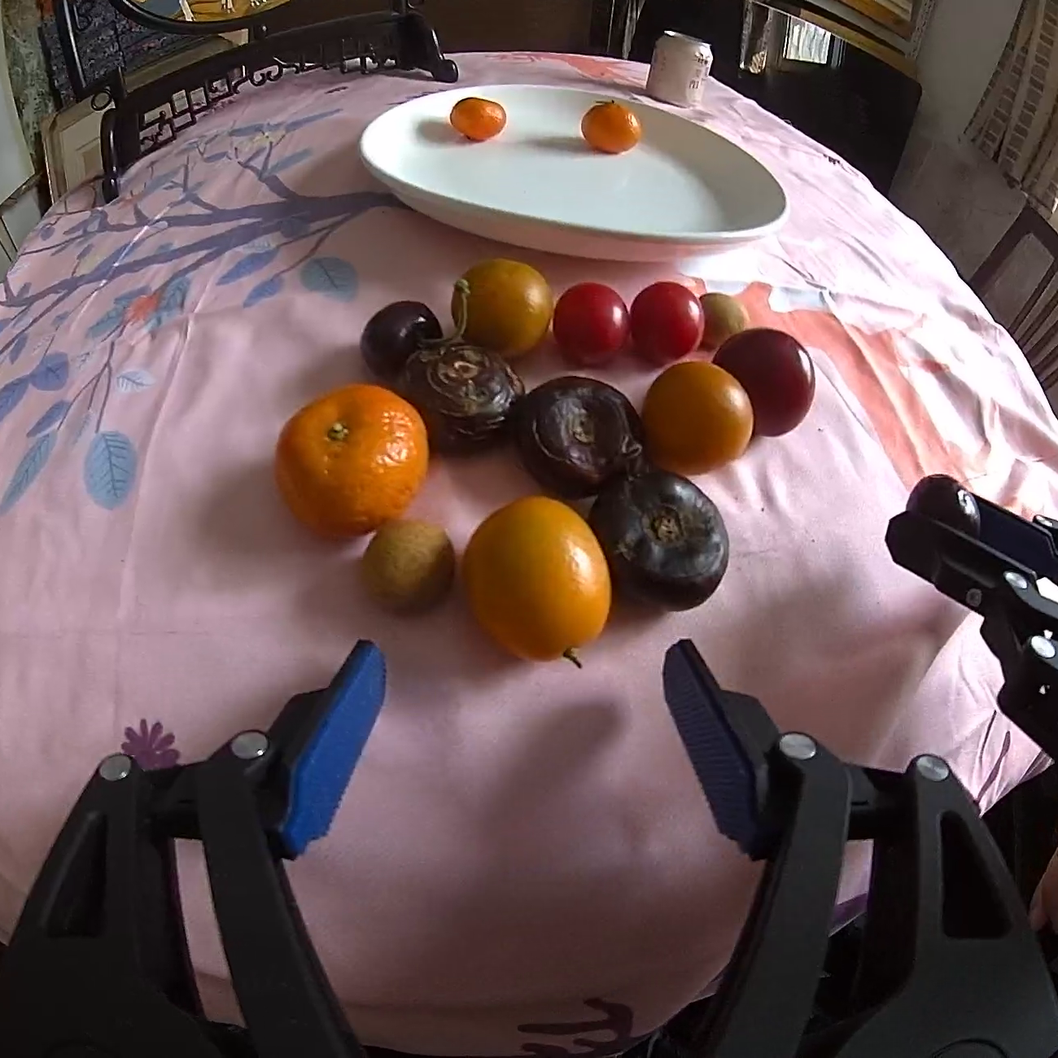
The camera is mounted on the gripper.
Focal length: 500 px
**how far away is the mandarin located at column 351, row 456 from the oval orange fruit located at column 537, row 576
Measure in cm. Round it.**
6

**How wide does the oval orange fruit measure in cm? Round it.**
3

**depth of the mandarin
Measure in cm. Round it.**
12

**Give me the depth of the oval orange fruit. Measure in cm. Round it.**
11

